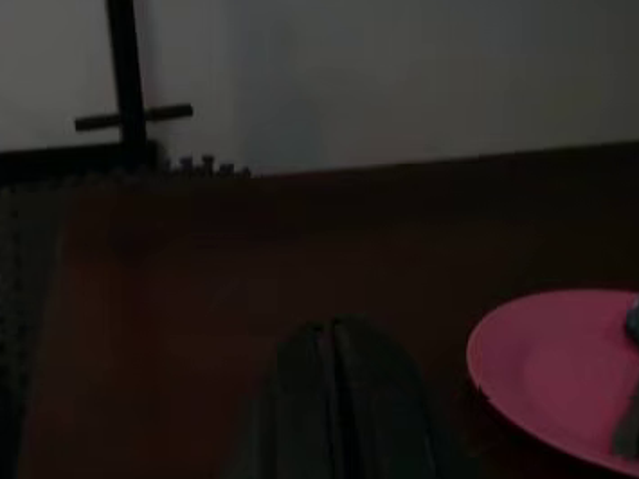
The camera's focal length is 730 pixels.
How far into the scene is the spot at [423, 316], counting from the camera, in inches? 20.2
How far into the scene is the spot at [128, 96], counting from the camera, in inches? 55.9
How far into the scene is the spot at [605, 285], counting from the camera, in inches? 22.2
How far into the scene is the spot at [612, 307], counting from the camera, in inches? 20.0
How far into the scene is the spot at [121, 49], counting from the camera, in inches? 54.4
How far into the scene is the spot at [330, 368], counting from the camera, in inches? 3.6
